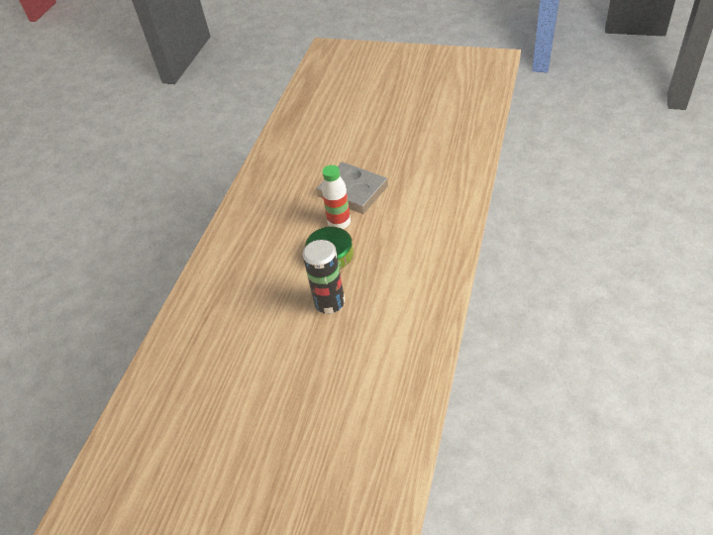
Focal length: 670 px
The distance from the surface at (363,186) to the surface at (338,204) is 11.3 cm.
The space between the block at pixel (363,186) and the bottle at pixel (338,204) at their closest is 1.6 cm.
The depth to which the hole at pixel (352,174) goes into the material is 0.9 cm.
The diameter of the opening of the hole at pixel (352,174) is 3.4 cm.
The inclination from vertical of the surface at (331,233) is 90°.
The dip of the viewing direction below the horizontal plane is 49°.
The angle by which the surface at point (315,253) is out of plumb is 90°.
